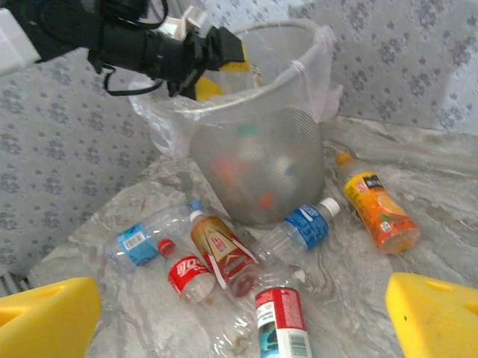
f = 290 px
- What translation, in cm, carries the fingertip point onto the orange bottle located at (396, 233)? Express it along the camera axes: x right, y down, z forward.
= (21.4, 3.9, 30.5)
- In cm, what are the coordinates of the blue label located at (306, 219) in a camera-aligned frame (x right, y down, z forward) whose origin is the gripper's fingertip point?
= (10.2, 2.7, 35.7)
